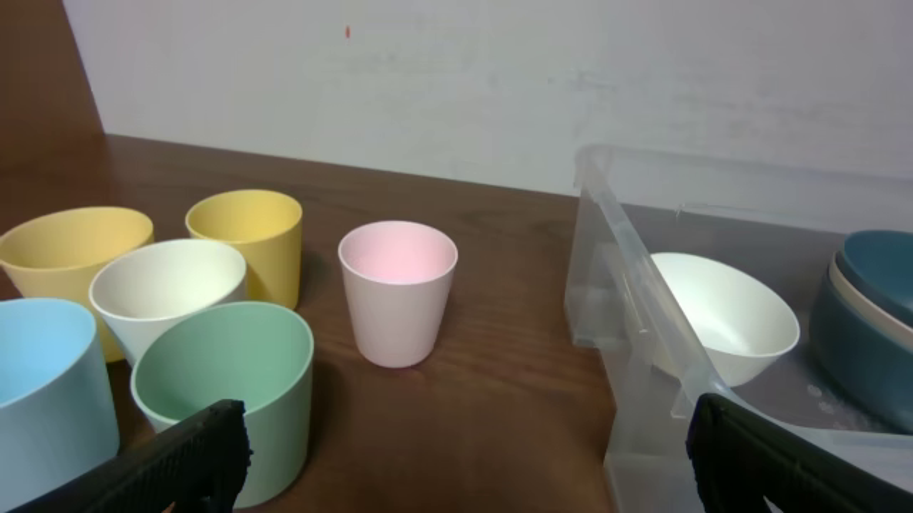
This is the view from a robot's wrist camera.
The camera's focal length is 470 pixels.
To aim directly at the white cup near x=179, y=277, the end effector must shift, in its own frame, down.
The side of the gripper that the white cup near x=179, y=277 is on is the left.
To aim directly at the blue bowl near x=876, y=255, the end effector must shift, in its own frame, down.
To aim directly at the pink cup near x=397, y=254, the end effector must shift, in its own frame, down.
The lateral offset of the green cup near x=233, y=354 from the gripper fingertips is 12.4 centimeters left.
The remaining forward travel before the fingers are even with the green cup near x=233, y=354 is 13.3 centimeters.
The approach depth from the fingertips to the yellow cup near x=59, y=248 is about 20.3 centimeters.
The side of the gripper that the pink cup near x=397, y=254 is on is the left.
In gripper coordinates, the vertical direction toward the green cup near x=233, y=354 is down.
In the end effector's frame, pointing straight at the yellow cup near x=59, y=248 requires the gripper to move down.
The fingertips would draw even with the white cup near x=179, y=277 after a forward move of 18.5 centimeters.
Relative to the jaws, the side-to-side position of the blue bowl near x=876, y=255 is 30.3 centimeters right.
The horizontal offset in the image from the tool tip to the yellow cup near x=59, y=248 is 26.4 centimeters left.
